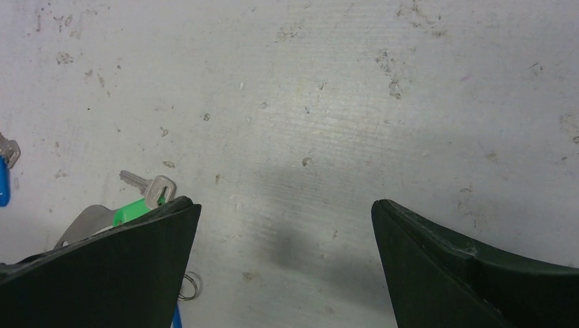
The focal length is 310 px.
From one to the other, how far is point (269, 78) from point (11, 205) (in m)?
0.275

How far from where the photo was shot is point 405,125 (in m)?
0.165

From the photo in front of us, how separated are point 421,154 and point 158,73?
189 millimetres

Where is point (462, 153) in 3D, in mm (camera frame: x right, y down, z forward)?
(89, -6, 155)

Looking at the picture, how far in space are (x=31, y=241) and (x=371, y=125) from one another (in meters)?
0.306

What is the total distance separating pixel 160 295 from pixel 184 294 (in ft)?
0.382

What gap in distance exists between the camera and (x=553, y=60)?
14.4 cm

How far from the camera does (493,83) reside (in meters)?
0.152

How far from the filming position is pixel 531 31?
14.7cm

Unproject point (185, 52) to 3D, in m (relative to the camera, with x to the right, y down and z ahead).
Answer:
(-0.075, -0.079, 0.217)

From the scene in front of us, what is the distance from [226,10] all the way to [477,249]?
0.202 meters

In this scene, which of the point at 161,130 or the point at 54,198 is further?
the point at 54,198

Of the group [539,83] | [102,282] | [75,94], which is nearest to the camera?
[102,282]

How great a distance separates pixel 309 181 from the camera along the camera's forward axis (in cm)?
18.2

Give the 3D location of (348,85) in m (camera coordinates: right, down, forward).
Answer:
(0.034, -0.046, 0.177)

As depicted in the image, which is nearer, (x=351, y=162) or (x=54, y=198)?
(x=351, y=162)

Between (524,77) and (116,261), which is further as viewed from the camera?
(524,77)

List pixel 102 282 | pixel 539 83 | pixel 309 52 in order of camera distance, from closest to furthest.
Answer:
1. pixel 102 282
2. pixel 539 83
3. pixel 309 52

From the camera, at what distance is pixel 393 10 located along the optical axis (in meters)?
0.169

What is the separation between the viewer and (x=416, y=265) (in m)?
0.096

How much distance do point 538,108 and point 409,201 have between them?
7.5 cm

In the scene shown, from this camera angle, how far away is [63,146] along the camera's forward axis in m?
0.256

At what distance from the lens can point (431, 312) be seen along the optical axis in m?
0.086
